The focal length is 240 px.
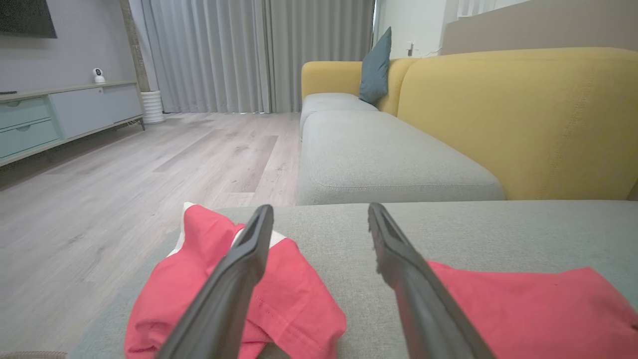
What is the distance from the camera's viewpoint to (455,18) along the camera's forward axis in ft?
5.011

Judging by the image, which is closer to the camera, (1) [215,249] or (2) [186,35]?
(1) [215,249]

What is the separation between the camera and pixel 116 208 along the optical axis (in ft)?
3.823

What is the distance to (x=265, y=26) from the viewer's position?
10.370 ft

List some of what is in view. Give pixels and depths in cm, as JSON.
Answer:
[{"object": "folded garment", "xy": [528, 309], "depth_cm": 20.5}, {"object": "yellow backrest", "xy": [523, 114], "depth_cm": 64.7}]

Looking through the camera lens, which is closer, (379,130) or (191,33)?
(379,130)

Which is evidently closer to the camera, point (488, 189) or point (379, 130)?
point (488, 189)

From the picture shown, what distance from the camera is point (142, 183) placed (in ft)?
4.614

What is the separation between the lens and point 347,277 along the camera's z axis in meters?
0.295

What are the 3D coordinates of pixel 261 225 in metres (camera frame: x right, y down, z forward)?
(-0.021, 0.013, 0.089)

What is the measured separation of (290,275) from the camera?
22.1cm

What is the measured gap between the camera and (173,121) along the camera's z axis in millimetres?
3013

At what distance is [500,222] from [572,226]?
0.385 ft

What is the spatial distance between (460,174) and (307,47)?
331.6 cm

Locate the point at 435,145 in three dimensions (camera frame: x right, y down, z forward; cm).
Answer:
(41.7, -16.1, 87.3)

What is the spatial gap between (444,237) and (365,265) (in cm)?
13.8

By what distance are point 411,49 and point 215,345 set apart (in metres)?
2.540

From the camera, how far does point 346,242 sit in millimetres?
356
